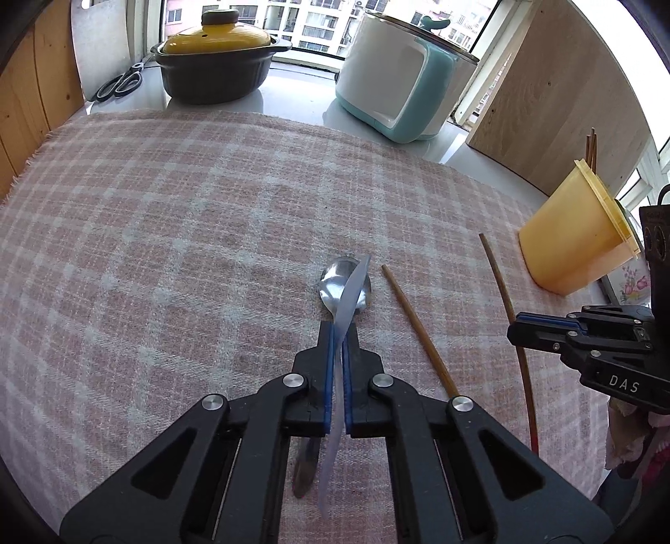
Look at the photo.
Comparing the spot at [369, 67] with the spot at [500, 368], the nearer to the camera is the spot at [500, 368].
The depth of the spot at [207, 144] is 0.206 m.
The camera is separated from the spot at [419, 427] by 0.057 m.
Along the camera's viewing axis, the spot at [217, 128] is 0.220 m out.
The distance separating the spot at [355, 211] and the spot at [419, 427] is roughly 0.177 m.
